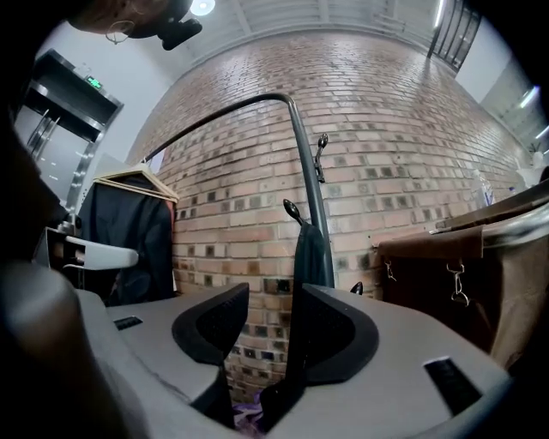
Checking: how far is the rack at pixel [300, 147] from my camera right now, in cm? Use a full sentence. Answer: The picture puts the rack at pixel [300, 147] at a depth of 24.1 centimeters.
What is the distance between the camera and the surface at [343, 148], in cm? Use a full sentence. Answer: Seen from the camera, the surface at [343, 148] lies at a depth of 45.7 centimeters.
what is distance of the surface at [161, 247] to the camera
[cm] Use a full sentence. Answer: In this image, the depth of the surface at [161, 247] is roughly 46.2 centimeters.
please estimate depth for the black bag at pixel [312, 249]
[cm] Use a full sentence. Answer: Relative to the camera, the black bag at pixel [312, 249] sits at a depth of 17.8 centimeters.
Say which is nearer to the lens: the surface at [225, 212] or the surface at [255, 296]. Use a full sentence. Answer: Comparing the surface at [225, 212] with the surface at [255, 296], the nearer to the camera is the surface at [255, 296].
